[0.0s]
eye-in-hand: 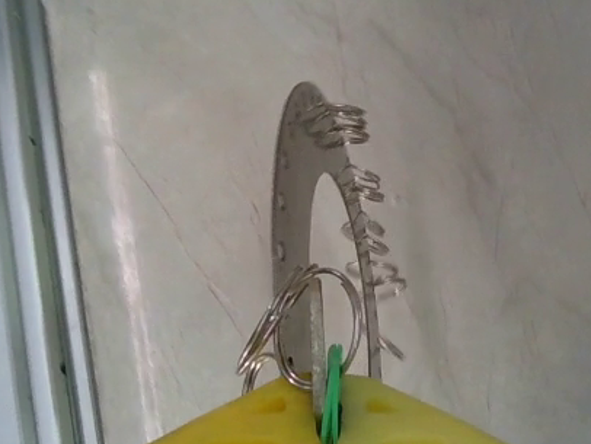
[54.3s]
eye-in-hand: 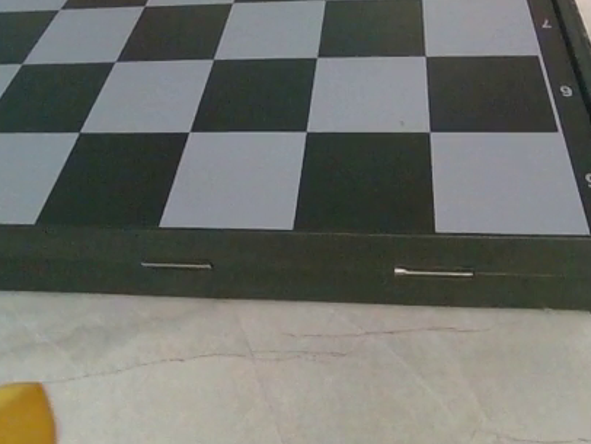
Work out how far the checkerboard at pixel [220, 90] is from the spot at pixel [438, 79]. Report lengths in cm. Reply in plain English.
That's roughly 7.8 cm.
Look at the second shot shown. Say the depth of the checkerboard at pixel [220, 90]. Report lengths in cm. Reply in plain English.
Maybe 20.6 cm.
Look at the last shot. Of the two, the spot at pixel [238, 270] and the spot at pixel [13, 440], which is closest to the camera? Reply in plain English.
The spot at pixel [13, 440] is nearer the lens.
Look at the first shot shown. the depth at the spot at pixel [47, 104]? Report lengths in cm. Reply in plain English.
Somewhere near 30.1 cm.
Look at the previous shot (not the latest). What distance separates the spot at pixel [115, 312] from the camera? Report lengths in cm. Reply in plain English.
29.0 cm, roughly.
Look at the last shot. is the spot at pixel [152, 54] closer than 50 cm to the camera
yes
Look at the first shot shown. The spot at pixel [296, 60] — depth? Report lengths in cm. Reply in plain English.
Looks like 29.1 cm.
